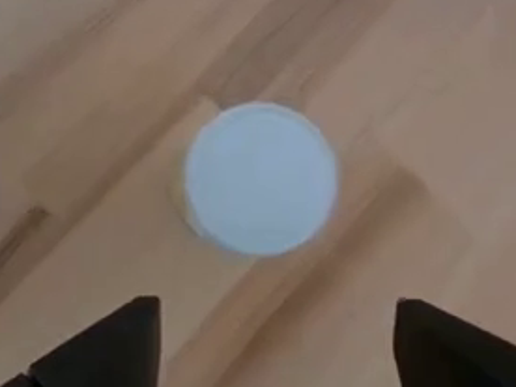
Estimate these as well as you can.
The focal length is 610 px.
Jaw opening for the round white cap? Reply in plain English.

A grasp on the round white cap requires a jaw opening of about 2.7 cm.

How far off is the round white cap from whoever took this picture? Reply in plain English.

The distance from the camera to the round white cap is 10.6 cm.

